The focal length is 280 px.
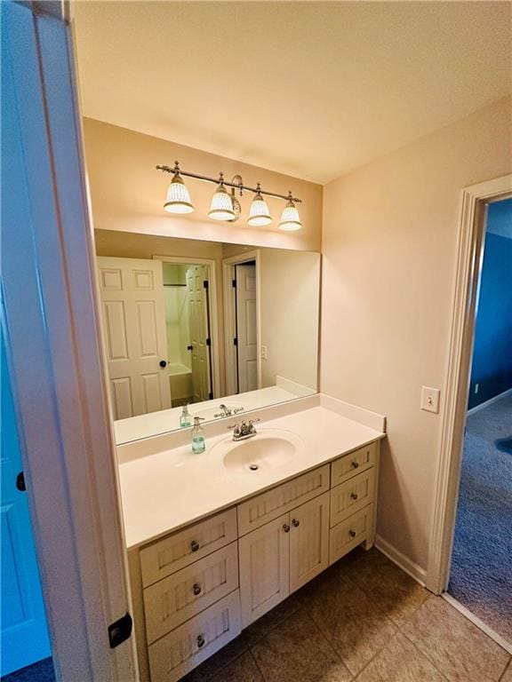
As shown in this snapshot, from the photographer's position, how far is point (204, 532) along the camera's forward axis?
1.08 metres

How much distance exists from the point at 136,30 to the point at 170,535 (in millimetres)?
1594

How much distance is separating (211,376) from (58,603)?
1.29 meters

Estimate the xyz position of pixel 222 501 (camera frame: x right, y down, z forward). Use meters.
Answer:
(-0.13, 0.63, 1.11)

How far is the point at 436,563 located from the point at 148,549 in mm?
1464

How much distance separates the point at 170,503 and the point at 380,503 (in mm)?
1322

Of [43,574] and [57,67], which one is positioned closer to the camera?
[57,67]

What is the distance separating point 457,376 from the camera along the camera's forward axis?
1.33 metres

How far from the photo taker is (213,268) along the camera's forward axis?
1.67 meters

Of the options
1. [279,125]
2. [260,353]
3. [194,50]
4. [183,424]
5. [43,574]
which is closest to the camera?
[43,574]

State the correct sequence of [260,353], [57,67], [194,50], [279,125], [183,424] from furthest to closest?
[260,353] → [183,424] → [279,125] → [194,50] → [57,67]

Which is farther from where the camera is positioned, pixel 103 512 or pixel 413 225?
pixel 413 225

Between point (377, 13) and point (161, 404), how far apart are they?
5.61ft

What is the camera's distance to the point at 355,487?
1.59 m

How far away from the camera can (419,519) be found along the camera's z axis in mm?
1549

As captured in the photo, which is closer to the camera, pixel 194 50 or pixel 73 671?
pixel 73 671

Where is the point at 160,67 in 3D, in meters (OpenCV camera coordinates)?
(-0.31, -0.90, 0.94)

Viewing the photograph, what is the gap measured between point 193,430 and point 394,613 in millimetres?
1344

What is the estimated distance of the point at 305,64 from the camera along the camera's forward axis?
934mm

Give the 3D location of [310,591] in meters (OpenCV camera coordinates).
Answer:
(0.29, 1.34, 1.52)

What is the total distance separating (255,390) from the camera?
1.90 metres

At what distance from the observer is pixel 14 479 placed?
44.6 inches

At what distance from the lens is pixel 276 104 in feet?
3.68
